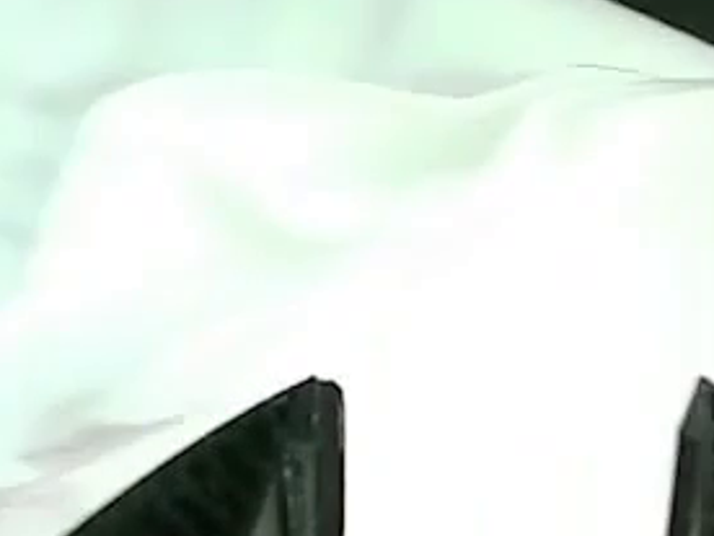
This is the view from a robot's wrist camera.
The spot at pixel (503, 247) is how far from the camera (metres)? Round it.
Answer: about 0.19 m
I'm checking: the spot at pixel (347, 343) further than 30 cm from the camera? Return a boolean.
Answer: false
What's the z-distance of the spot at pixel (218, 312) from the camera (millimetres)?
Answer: about 185 mm
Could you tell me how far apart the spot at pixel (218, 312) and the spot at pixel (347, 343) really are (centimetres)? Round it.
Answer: about 2 cm
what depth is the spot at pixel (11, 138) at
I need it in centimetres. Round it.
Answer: about 18 cm
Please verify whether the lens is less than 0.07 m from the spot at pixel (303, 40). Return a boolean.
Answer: false
